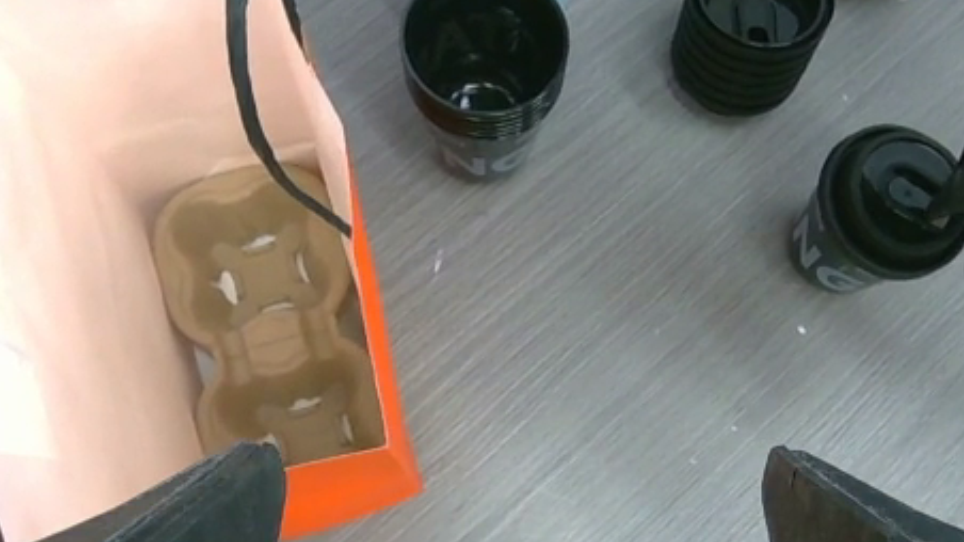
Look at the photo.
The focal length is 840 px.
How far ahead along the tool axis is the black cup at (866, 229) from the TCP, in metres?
0.258 metres.
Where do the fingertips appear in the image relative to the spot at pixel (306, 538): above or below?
Above.
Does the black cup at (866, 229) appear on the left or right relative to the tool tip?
Right.
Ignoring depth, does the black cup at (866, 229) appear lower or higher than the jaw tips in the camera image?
Higher.
